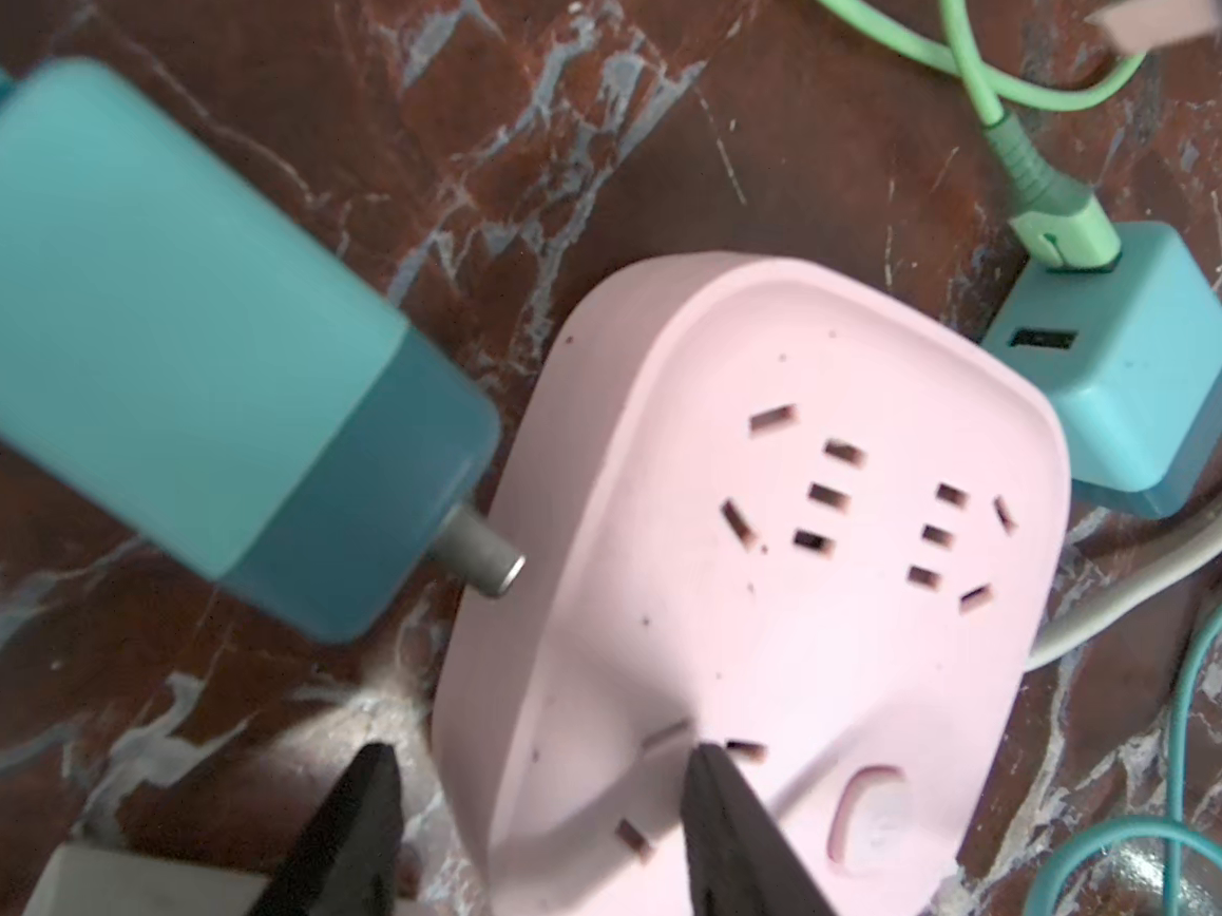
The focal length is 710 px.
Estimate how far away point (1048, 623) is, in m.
0.179
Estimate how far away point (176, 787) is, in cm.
9.9
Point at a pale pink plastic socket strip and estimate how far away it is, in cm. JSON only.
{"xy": [782, 504], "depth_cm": 9.7}
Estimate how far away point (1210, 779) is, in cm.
22.9
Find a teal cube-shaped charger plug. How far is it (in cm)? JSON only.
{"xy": [1127, 342], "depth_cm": 13.3}
